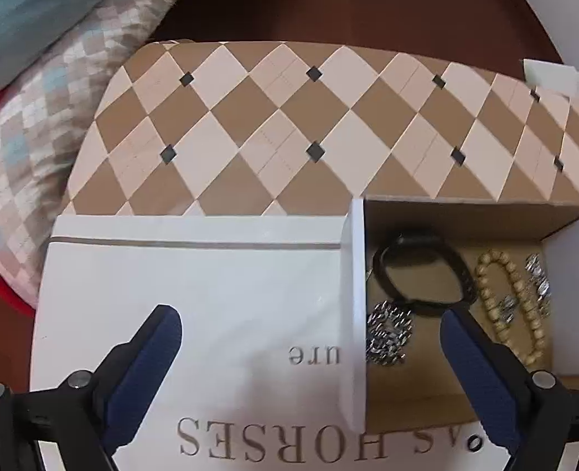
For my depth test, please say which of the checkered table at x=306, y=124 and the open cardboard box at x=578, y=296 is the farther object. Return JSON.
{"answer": "checkered table"}

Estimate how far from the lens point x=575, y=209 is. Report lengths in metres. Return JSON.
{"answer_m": 0.167}

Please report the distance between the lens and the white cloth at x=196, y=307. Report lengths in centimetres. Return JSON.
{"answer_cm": 22.6}

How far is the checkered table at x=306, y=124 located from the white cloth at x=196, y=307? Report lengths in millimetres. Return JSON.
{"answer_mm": 165}

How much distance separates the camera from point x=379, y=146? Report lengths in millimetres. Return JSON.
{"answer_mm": 258}

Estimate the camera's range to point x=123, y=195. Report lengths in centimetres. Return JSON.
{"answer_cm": 25.3}

